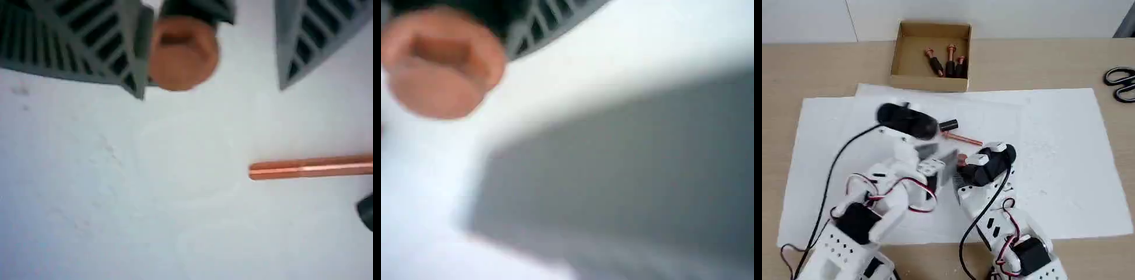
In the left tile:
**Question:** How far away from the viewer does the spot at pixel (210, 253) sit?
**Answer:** Roughly 245 millimeters from the viewpoint.

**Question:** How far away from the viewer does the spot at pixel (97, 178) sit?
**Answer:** Roughly 250 millimeters from the viewpoint.

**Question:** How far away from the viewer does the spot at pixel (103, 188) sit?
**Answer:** Roughly 249 millimeters from the viewpoint.

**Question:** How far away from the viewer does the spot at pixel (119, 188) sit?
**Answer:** Roughly 251 millimeters from the viewpoint.

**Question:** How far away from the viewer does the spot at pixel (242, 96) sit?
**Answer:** Roughly 226 millimeters from the viewpoint.

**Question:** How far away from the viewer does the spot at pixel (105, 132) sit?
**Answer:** Roughly 252 millimeters from the viewpoint.

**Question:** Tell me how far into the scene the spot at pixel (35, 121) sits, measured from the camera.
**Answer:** About 251 millimeters.

